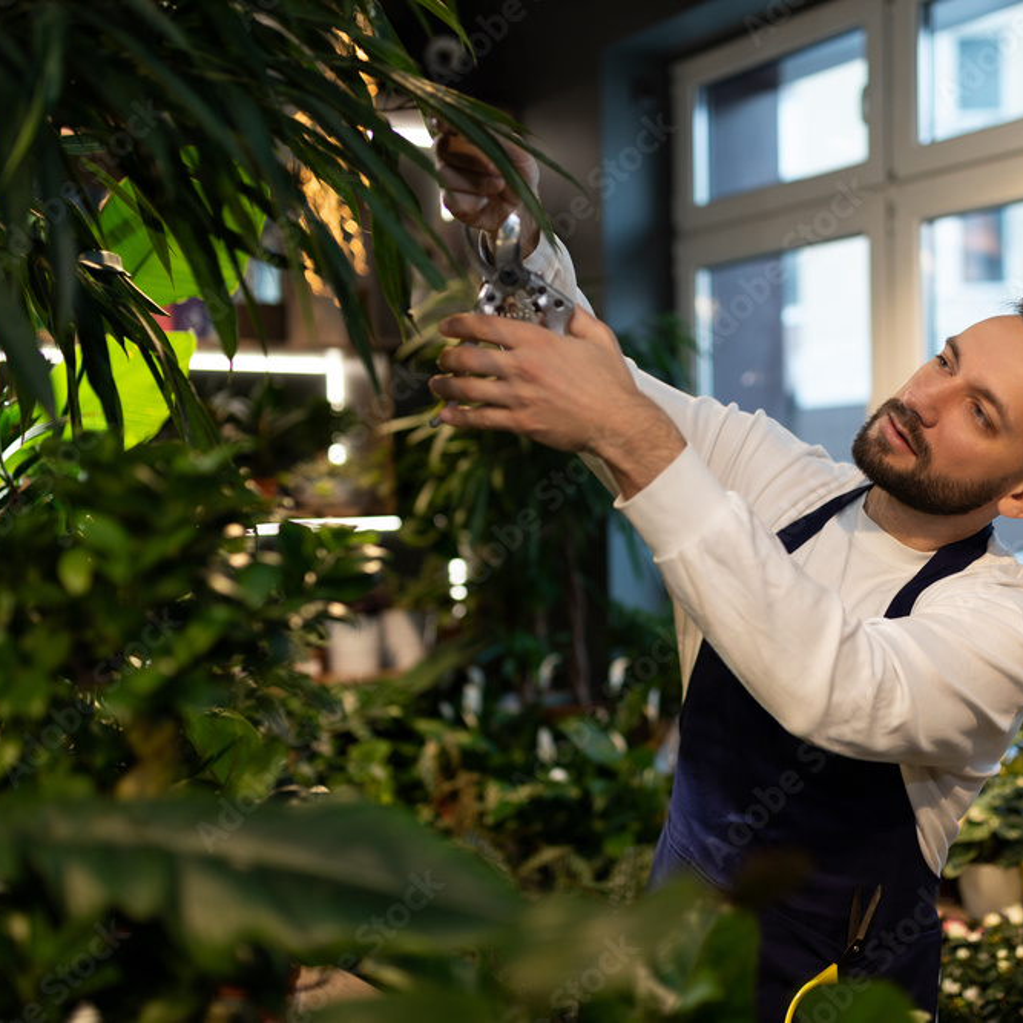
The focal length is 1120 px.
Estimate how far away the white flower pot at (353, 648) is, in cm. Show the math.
Edges: (359, 616), (359, 680)
True size ≈ 22.0 cm
Size in the image = 680 - 616 = 64 px
Distance = focal length · true size / size in the image = 1120 · 22.0 / 64 = 385.0 cm
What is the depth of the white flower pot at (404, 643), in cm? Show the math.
Edges: (403, 609), (403, 671)
True size ≈ 22.2 cm
Size in the image = 671 - 609 = 62 px
Distance = focal length · true size / size in the image = 1120 · 22.2 / 62 = 401.0 cm
